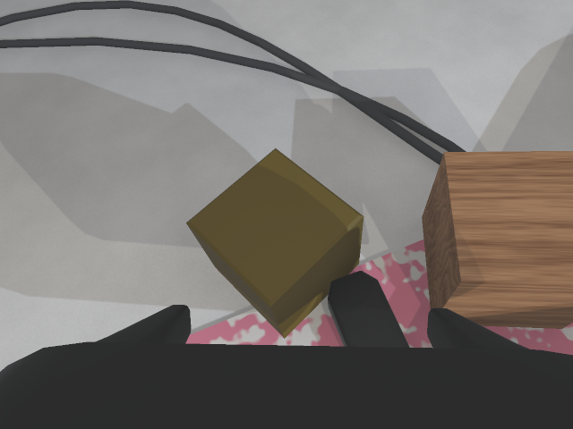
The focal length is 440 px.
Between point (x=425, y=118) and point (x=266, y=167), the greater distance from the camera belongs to point (x=425, y=118).
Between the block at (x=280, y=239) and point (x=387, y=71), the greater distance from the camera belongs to point (x=387, y=71).
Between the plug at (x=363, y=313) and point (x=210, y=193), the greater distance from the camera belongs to point (x=210, y=193).
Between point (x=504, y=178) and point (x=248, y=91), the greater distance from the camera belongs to point (x=248, y=91).
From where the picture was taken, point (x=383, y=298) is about 16.0 centimeters away.
